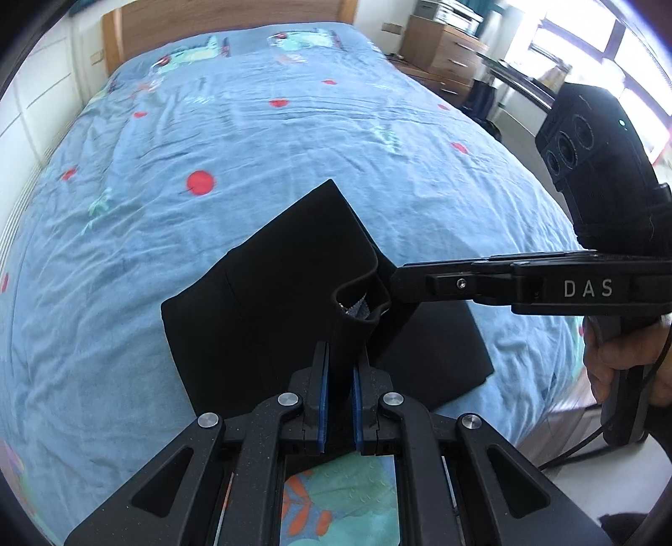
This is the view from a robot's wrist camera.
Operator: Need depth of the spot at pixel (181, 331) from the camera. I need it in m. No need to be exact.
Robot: Roughly 0.18m.
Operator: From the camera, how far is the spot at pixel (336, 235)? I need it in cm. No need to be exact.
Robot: 14cm, roughly.
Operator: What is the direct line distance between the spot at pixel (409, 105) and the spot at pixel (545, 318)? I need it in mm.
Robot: Approximately 614mm.
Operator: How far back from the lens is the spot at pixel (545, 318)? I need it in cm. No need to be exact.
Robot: Its depth is about 30cm.
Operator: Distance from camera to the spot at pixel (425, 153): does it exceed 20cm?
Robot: yep
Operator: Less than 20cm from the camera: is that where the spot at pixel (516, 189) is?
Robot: nope
